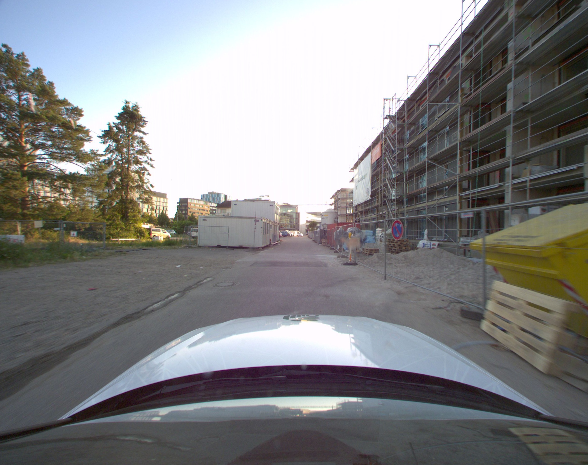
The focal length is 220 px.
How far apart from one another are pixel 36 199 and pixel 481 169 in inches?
1381

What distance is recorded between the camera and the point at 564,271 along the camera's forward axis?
2.88 metres

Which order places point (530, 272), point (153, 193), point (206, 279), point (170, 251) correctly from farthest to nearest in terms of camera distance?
point (153, 193)
point (170, 251)
point (206, 279)
point (530, 272)

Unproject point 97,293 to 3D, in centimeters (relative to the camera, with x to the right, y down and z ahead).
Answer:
(-480, 147, 527)

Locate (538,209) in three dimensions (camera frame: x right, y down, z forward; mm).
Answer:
(11021, -962, 10076)

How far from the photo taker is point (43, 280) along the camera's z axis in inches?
242

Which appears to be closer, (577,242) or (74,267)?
(577,242)

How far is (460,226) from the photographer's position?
13720mm

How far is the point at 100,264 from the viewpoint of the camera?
917cm

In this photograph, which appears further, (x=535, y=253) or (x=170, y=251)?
(x=170, y=251)

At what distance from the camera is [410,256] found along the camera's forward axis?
10644mm

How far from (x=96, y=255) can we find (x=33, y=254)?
7.01ft

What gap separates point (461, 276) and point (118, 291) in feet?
32.9

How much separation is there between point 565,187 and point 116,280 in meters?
18.3

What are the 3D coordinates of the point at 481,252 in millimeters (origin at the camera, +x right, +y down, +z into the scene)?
(3677, 422, 4408)

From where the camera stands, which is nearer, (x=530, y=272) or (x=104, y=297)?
(x=530, y=272)

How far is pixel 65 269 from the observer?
7.85 m

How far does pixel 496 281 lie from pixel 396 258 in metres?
7.68

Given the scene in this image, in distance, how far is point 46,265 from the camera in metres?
8.43

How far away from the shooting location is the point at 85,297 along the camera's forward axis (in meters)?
4.92

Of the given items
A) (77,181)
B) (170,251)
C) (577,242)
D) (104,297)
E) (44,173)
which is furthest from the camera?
(77,181)

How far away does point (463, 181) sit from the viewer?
13690 mm

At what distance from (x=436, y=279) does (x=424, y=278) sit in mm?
347
